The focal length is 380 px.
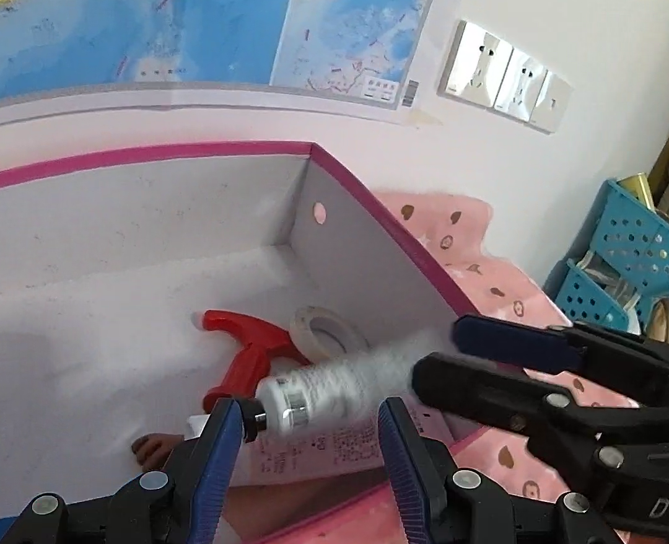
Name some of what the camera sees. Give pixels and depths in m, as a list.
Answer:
- cap (258,419): 0.117 m
- tube (339,381): 0.135 m

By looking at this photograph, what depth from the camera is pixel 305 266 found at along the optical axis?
1.100 ft

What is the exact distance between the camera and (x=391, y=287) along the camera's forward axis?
24.5 centimetres

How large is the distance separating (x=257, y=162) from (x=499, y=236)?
0.446 meters

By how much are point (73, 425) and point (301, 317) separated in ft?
0.550

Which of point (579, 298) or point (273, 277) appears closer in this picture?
point (273, 277)

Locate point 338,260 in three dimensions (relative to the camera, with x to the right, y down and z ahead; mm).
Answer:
(3, -9, 292)

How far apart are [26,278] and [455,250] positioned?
46.7 centimetres

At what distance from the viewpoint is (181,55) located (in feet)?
0.739

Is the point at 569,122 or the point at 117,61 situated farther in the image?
the point at 569,122

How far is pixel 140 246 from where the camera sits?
0.270 m

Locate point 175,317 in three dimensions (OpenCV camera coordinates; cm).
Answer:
(-11.4, 3.1, 25.7)

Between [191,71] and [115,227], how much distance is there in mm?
128

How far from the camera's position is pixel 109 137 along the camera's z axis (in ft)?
0.776

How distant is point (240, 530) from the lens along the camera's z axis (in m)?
0.160

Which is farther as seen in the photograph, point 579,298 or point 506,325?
point 579,298

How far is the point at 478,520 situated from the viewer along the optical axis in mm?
60

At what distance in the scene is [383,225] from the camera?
0.245 m
